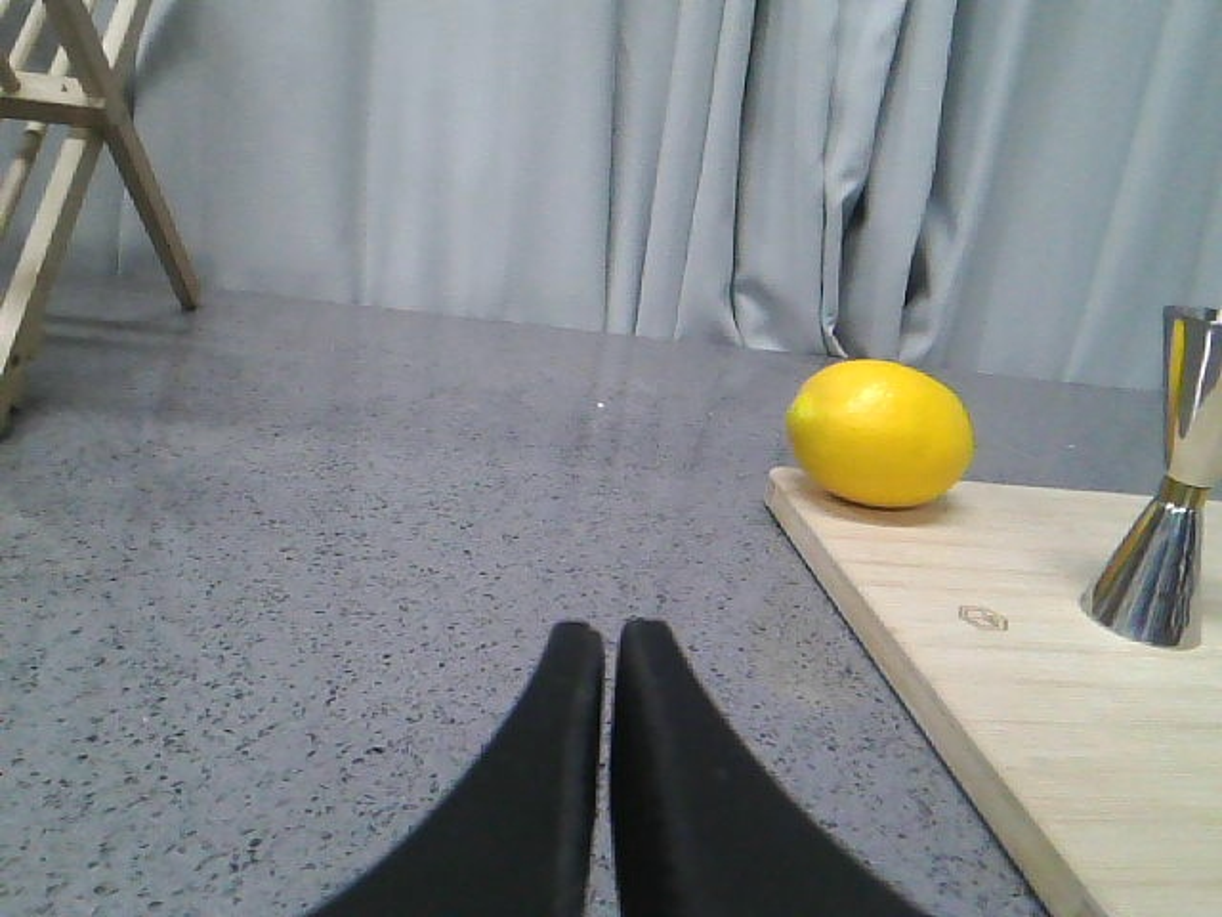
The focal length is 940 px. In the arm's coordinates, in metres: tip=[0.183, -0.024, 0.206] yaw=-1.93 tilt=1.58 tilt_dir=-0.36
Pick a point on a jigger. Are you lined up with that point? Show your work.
Jigger: pixel (1165, 537)
Going straight down, the gripper lands: below the image
Offset right in the image ≈ 0.209 m
Offset up in the image ≈ 0.201 m
Image right, in the arm's axes = (cos(yaw), sin(yaw)) = (cos(-1.93), sin(-1.93)) = (-0.352, -0.936)
Image up, in the arm's axes = (-sin(yaw), cos(yaw)) = (0.936, -0.352)
Move = offset right · image right + offset up · image up = 0.209 · (-0.352, -0.936) + 0.201 · (0.936, -0.352) = (0.115, -0.266) m
Target = tip + move = (0.183, -0.024) + (0.115, -0.266) = (0.298, -0.290) m
Distance to move = √(0.115² + (-0.266)²) = 0.290 m
Lined up (within 0.02 m)? 0.290 ≥ 0.02, so no
